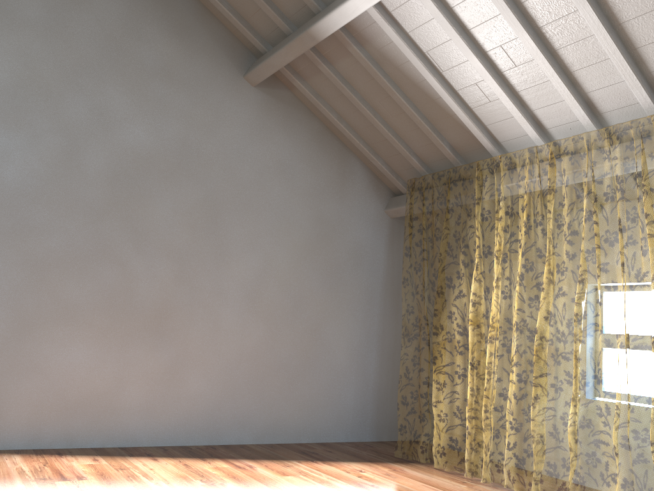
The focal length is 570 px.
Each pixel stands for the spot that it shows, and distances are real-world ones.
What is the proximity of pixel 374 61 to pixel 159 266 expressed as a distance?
2425mm

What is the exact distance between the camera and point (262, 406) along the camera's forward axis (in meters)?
5.02

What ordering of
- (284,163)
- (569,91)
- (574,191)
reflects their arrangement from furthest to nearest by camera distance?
(574,191)
(284,163)
(569,91)

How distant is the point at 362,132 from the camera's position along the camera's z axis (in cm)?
551

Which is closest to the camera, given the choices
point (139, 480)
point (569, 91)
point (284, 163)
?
point (139, 480)

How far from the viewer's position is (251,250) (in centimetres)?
510

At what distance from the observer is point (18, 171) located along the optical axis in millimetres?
4081

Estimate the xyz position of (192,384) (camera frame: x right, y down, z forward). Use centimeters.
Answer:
(-111, 115, 468)

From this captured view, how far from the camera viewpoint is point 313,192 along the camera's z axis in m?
5.54

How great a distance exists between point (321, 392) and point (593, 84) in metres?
3.47

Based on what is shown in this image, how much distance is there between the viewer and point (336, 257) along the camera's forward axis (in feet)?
18.5

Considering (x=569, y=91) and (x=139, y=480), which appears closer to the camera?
(x=139, y=480)

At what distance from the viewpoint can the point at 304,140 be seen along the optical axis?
553 cm

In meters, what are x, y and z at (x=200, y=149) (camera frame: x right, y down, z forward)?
(-1.10, -0.83, 4.90)

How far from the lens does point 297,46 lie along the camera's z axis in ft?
14.8

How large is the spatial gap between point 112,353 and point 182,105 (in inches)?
83.6

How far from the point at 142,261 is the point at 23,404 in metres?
1.31

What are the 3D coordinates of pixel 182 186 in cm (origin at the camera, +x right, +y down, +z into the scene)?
(-122, -50, 478)

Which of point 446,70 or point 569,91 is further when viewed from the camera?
point 446,70

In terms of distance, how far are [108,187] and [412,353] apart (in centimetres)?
1261

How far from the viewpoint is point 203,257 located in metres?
4.83

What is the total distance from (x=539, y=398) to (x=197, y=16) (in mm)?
18214
